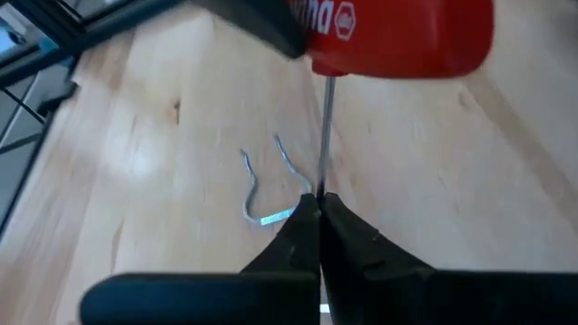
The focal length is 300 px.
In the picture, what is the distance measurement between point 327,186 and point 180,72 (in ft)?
0.728

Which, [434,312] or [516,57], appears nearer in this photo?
[434,312]

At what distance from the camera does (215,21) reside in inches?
13.77

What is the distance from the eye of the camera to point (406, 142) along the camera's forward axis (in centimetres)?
18.2

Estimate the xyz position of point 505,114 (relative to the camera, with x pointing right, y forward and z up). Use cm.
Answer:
(12.3, 16.9, 2.8)

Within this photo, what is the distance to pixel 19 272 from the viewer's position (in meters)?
0.242

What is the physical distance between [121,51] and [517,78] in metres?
0.438

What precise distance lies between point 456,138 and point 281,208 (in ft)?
0.364

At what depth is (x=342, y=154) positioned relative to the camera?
194 mm

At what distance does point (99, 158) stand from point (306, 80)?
0.212m

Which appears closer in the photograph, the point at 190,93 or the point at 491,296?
the point at 491,296

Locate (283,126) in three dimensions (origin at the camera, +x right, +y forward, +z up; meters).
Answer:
(-0.004, 0.225, 0.027)

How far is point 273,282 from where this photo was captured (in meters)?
0.034

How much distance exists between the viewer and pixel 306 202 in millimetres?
97

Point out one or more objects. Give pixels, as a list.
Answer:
- screwdriver (391, 33)

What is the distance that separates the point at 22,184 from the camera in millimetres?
313

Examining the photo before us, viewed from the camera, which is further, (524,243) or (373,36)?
(524,243)

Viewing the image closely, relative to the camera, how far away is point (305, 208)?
92mm
